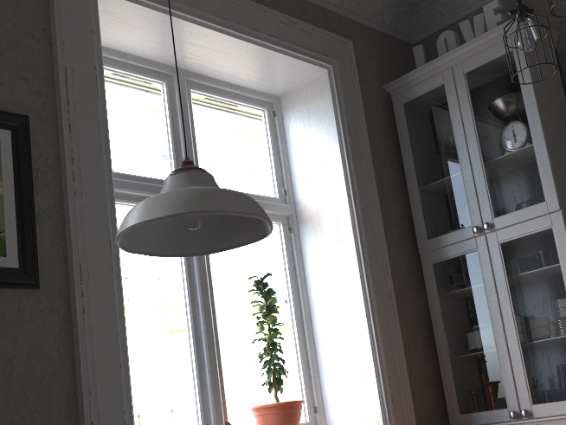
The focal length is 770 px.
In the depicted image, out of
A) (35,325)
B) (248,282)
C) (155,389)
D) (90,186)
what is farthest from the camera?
(248,282)

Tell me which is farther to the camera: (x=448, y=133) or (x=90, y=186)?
(x=448, y=133)

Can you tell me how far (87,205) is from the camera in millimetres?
2737

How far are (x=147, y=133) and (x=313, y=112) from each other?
4.51 m

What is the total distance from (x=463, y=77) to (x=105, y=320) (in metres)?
2.27

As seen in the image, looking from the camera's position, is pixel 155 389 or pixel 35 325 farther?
pixel 155 389

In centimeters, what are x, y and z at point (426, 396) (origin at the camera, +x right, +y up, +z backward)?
(72, -93, -380)

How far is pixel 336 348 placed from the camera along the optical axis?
3.78 metres

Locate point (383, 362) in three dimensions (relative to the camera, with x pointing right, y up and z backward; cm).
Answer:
(48, -71, -362)

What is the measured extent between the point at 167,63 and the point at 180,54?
0.33 ft

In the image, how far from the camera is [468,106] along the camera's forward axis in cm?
390

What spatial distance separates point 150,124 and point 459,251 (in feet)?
17.0

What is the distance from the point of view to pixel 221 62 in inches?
150

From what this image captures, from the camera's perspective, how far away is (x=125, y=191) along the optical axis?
11.1 feet

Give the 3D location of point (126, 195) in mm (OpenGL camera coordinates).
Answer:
(-688, 75, -3395)

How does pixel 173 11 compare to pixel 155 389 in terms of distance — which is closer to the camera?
pixel 173 11

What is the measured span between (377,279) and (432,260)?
0.37 metres

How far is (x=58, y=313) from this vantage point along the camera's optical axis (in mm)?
2561

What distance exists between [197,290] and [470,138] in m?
1.56

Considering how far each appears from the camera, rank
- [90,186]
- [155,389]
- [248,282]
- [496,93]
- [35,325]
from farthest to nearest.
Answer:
[248,282]
[155,389]
[496,93]
[90,186]
[35,325]

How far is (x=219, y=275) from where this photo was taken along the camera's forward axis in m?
8.36

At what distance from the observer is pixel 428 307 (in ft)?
13.3

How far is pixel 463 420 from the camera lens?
146 inches
